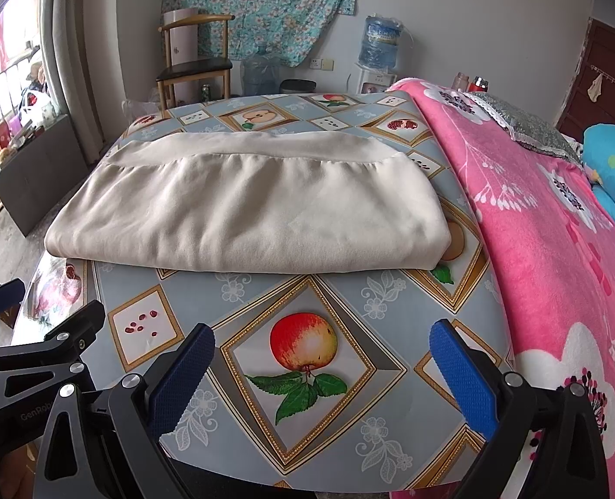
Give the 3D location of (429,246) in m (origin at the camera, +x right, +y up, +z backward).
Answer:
(0.118, 0.003, -0.242)

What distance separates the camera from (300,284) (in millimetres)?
251

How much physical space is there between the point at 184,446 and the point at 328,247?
0.691 ft

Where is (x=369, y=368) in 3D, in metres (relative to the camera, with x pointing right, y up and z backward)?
(0.051, -0.098, -0.201)

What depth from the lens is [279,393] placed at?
0.605 ft

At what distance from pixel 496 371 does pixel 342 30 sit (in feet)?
6.81

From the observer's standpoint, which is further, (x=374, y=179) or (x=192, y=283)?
(x=374, y=179)

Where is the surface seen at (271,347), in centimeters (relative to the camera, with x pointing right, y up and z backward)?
(-3.0, -8.1, -20.9)

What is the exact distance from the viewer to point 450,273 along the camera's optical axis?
0.838 ft

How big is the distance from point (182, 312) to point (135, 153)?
0.31 meters

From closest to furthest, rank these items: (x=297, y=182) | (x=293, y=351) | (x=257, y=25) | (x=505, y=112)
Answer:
(x=293, y=351) → (x=297, y=182) → (x=505, y=112) → (x=257, y=25)

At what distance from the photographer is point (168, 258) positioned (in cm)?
22.6

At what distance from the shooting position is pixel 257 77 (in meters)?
1.51

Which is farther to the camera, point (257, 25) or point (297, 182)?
point (257, 25)

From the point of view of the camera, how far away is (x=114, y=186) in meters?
0.28

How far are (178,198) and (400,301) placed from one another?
253 mm

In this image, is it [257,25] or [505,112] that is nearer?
[505,112]

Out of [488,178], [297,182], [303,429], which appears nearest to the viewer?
[303,429]

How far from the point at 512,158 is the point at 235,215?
23.88 inches

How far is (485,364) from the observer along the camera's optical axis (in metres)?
0.07

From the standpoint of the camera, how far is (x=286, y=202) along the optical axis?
0.29m

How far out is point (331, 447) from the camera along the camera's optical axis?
0.16 metres

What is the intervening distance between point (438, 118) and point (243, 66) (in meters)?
1.52
